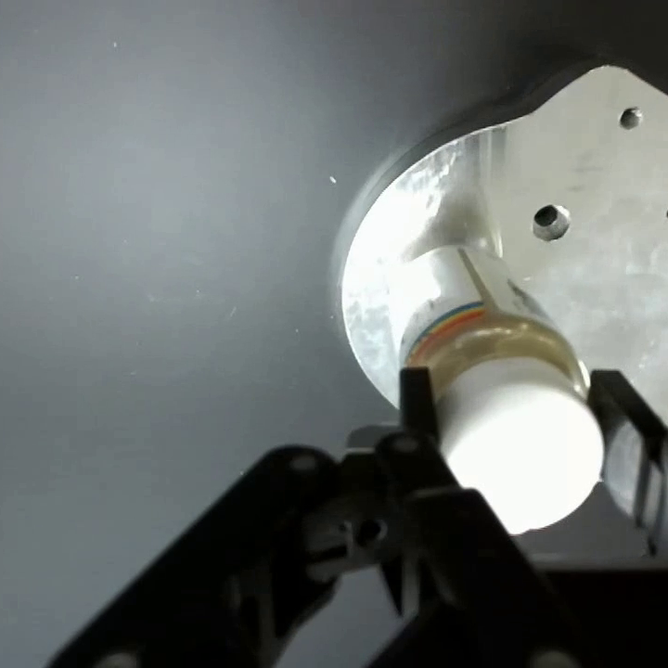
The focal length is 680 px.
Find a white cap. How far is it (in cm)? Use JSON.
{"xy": [522, 439], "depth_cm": 15.2}
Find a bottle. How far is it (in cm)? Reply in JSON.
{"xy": [473, 327], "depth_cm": 17.6}
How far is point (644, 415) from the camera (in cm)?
14.1
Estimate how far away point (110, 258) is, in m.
0.284
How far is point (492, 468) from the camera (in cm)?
15.3
